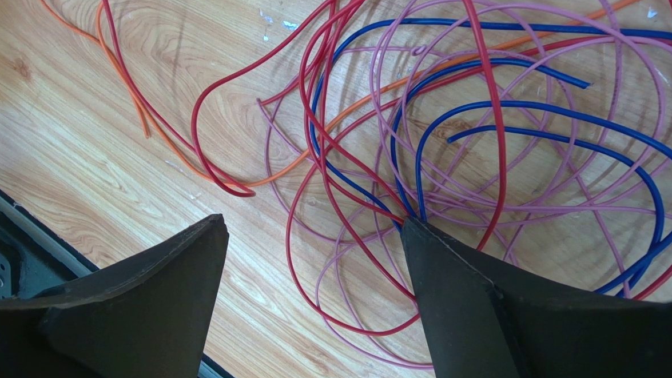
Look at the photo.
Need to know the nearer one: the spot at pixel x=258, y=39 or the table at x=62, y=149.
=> spot at pixel x=258, y=39
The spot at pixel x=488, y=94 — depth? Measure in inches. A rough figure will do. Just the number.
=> 5
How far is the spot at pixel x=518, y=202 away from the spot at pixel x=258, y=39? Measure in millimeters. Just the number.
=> 122
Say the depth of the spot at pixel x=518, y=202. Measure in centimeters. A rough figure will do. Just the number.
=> 14
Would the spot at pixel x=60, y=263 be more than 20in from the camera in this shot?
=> no
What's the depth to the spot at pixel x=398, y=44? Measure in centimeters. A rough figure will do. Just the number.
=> 13
